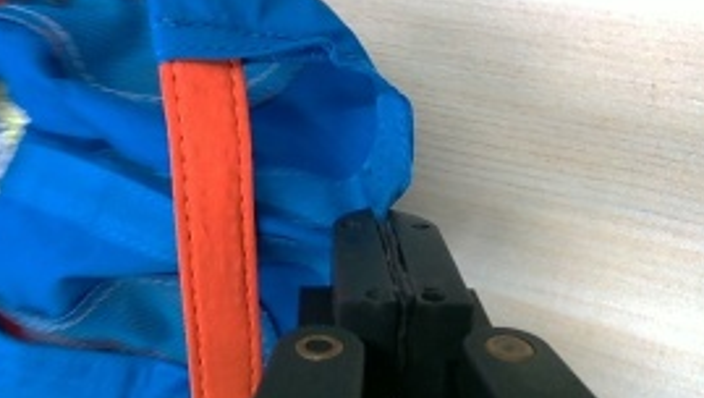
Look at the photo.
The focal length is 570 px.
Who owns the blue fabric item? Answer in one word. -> Unknown
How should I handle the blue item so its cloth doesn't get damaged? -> Grip it gently, without yanking.
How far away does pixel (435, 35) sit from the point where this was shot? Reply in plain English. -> Roughly 163 mm from the viewpoint.
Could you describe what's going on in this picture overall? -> A black two-fingered gripper is pinching the edge of a crumpled blue fabric item. The item has a stitched orange strip running along it and some mesh-like areas. It rests on a pale surface with a wood-like grain.
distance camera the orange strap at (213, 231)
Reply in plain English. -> It's about 105 mm away.
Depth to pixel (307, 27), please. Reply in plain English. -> 109 mm, roughly.
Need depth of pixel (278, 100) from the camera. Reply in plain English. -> About 145 mm.
